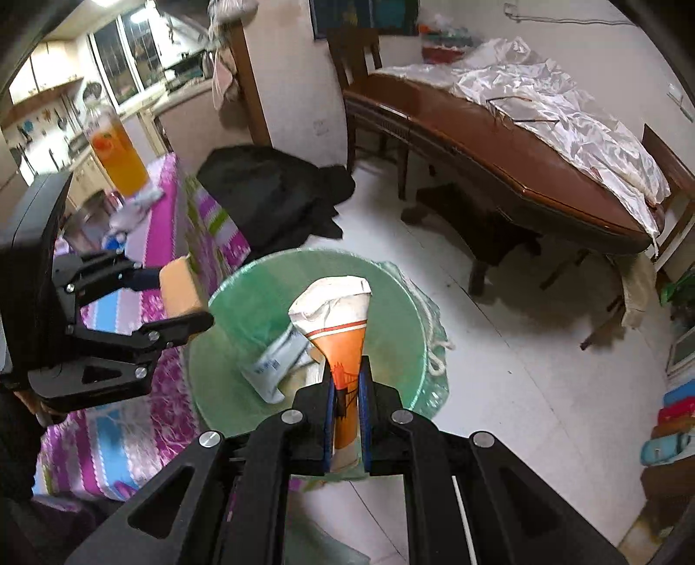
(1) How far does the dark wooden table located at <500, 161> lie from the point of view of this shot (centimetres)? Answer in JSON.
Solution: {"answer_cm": 37.0}
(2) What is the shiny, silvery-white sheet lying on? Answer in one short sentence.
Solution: The sheet is lying on the dark brown wooden table.
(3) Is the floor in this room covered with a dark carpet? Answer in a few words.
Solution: No, it's pale tile.
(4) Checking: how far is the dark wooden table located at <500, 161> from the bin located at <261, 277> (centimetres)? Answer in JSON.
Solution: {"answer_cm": 43.7}
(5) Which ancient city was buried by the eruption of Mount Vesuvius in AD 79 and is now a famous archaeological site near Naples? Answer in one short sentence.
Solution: The city was Pompeii.
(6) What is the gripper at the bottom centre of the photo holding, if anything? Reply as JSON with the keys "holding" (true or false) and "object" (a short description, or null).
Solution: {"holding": true, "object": "crumpled orange and white wrapper or packet"}
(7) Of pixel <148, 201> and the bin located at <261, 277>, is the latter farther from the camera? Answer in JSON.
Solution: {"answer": false}
